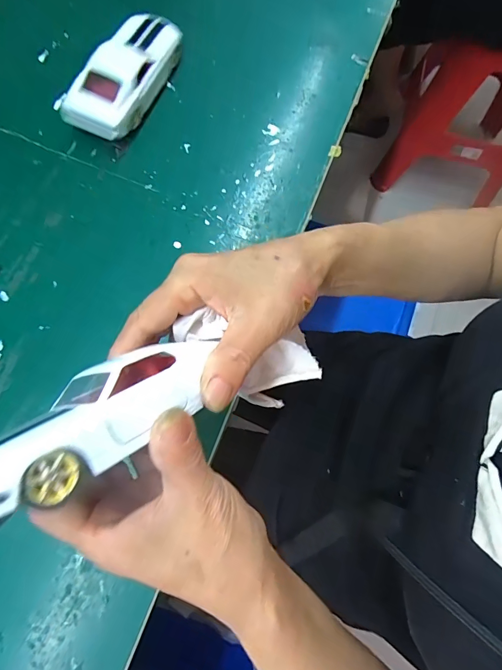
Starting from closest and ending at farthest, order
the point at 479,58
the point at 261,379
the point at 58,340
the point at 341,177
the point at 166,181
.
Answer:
the point at 261,379 < the point at 58,340 < the point at 166,181 < the point at 479,58 < the point at 341,177

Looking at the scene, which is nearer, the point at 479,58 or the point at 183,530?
the point at 183,530

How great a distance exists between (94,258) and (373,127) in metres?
1.245

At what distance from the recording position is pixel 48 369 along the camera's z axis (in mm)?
286

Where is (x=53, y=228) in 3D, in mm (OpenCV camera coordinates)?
(-165, -89, 316)

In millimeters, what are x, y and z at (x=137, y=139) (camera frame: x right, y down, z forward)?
(-104, -179, 347)

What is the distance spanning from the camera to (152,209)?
1.072 feet

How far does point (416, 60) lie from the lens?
1.190 metres

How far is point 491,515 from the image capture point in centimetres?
18.5

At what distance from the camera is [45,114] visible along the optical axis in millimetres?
352

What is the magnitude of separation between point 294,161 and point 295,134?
29 millimetres

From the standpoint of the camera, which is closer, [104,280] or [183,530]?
[183,530]

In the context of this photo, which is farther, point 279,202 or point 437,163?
point 437,163

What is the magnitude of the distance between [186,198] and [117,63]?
0.124m

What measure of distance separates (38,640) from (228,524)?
185mm

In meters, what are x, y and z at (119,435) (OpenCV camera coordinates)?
(-0.047, 0.036, 0.136)

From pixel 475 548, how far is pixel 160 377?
0.175m

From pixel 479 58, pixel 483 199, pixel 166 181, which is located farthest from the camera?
pixel 483 199

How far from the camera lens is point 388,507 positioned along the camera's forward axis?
0.287 m

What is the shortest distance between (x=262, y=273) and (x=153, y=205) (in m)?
0.184

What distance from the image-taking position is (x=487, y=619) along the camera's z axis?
0.166 meters

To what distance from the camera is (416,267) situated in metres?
0.268

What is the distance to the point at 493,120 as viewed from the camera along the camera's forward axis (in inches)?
52.60
